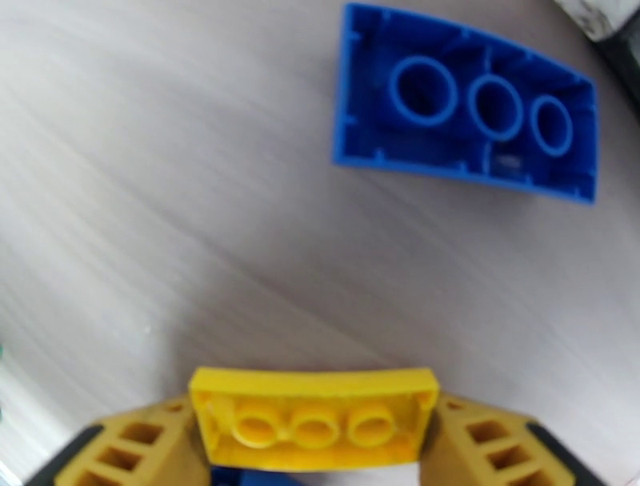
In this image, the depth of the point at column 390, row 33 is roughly 6.0 cm.
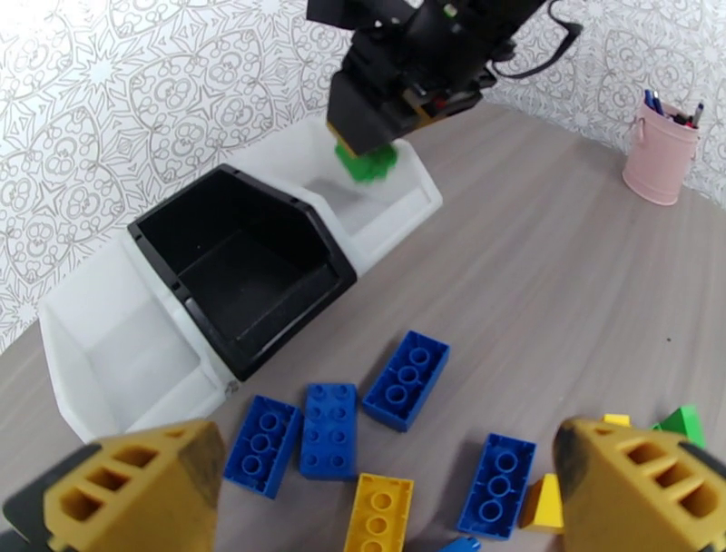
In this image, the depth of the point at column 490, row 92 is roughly 68.9 cm.
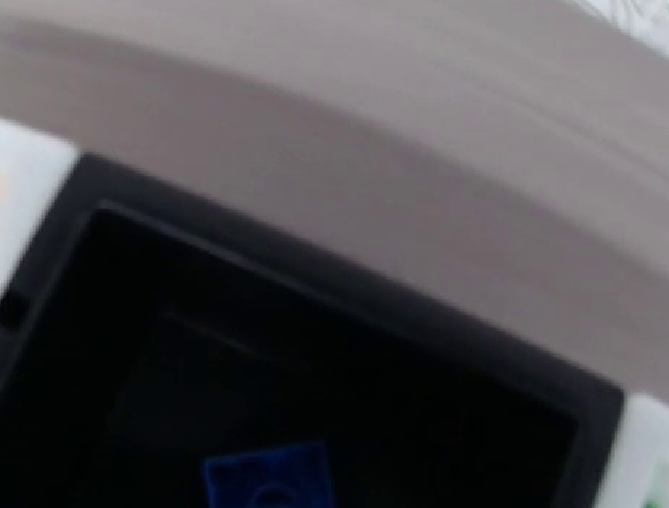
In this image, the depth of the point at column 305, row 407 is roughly 17.2 cm.
